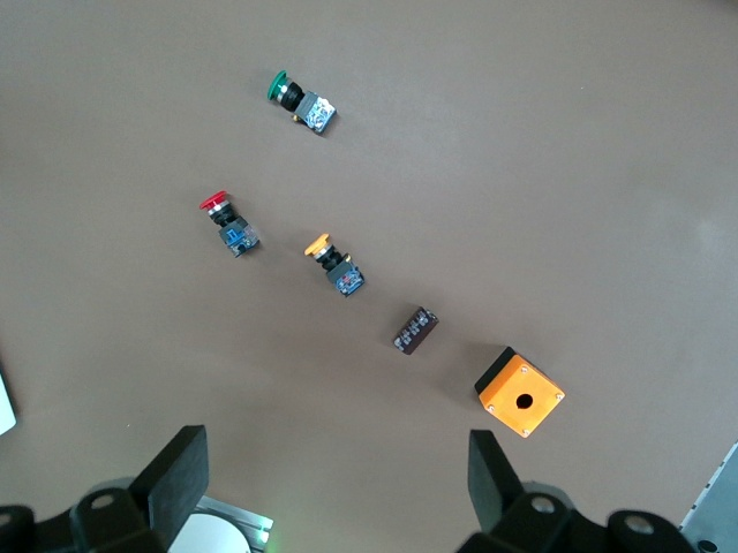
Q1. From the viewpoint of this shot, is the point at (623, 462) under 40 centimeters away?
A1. no

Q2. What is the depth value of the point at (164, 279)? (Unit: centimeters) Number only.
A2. 59.3

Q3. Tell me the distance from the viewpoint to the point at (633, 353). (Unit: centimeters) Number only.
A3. 61.2

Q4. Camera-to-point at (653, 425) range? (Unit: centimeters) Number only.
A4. 63.5

